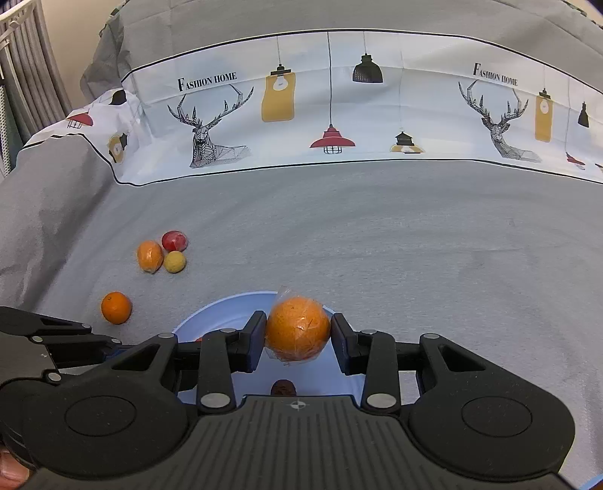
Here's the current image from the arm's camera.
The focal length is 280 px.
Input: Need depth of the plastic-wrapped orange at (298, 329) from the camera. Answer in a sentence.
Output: Looking through the camera, the plastic-wrapped orange at (298, 329) is about 12.7 centimetres away.
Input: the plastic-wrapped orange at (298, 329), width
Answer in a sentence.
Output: The plastic-wrapped orange at (298, 329) measures 3.0 centimetres across.
